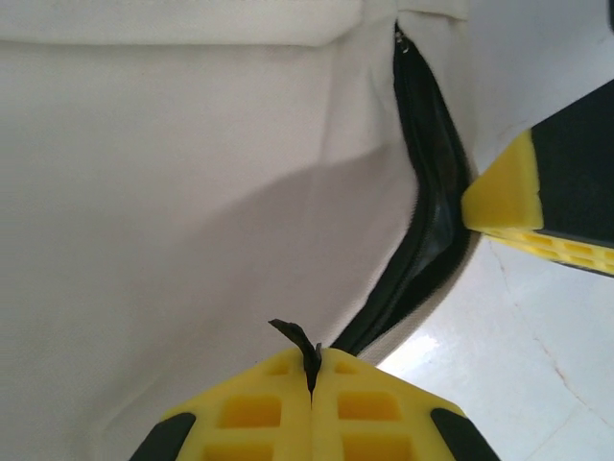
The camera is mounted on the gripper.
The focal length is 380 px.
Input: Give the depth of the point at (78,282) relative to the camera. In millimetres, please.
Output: 155
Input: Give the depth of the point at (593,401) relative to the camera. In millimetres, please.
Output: 227
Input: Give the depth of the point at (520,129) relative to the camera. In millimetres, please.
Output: 220
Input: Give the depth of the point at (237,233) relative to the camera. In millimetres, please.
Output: 176
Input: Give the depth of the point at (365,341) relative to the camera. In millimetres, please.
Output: 186
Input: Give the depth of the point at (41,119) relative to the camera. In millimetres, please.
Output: 155
